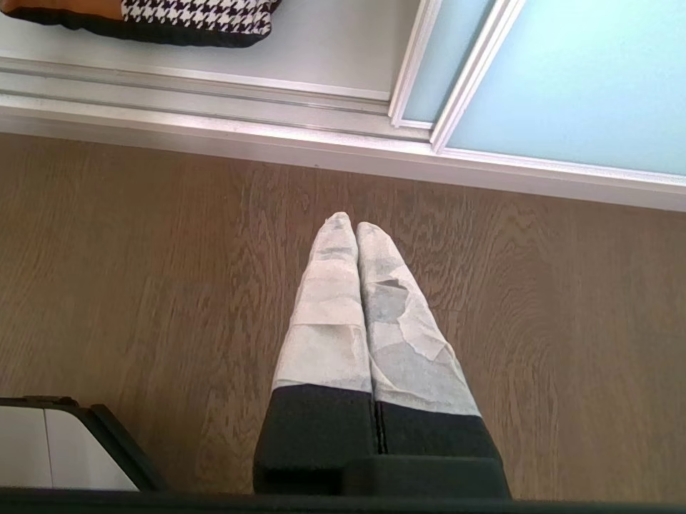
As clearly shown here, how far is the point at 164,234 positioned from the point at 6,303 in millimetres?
275

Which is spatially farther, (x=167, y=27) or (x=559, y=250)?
(x=559, y=250)

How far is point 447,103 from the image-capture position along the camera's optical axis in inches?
26.54

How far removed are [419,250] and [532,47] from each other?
360 millimetres

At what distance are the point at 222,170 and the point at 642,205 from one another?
77.4cm

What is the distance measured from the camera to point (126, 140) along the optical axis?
0.80 metres

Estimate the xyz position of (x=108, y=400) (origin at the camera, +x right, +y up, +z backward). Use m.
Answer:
(-0.361, -0.222, -0.679)

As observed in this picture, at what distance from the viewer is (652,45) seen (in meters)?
0.54

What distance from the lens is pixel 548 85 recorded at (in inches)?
24.20

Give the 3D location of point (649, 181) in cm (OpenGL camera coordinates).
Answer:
(51.3, 12.7, -80.3)

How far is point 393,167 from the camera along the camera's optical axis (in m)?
0.82

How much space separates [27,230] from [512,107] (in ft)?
2.62

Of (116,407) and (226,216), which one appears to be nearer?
(116,407)

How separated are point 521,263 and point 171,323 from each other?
23.86 inches

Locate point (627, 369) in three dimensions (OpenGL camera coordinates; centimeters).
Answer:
(47.8, -19.0, -80.2)

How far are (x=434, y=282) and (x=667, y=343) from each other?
419 mm

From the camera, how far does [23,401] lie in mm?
448

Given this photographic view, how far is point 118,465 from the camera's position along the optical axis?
0.43 m

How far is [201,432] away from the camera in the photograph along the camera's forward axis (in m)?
0.68

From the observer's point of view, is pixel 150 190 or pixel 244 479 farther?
pixel 150 190

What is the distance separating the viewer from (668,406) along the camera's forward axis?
795mm
